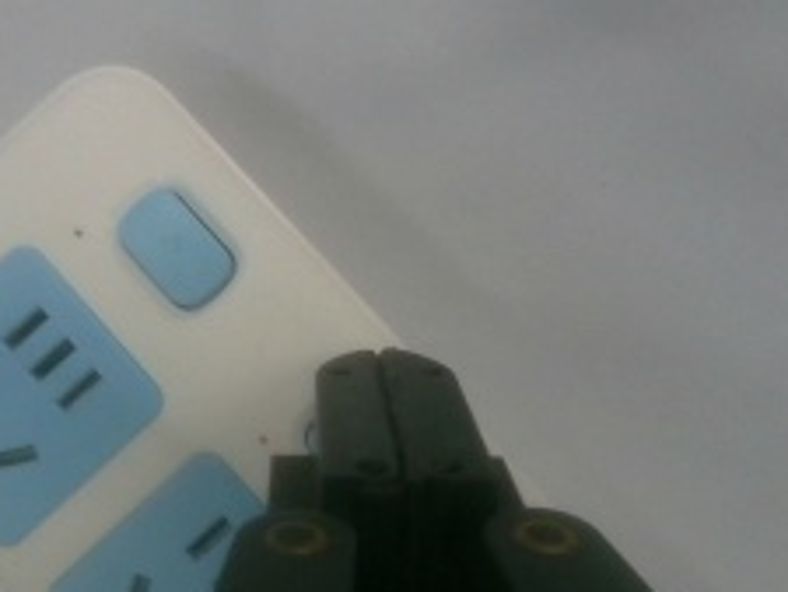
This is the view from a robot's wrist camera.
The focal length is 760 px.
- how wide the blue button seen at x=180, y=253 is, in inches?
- 0.4 inches
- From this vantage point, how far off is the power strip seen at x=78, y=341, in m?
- 0.115 meters
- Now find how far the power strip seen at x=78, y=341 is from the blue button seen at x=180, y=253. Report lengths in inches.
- 0.8 inches
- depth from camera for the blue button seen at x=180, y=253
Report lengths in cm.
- 11.4 centimeters
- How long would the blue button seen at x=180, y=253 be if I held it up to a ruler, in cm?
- 1.9 centimeters
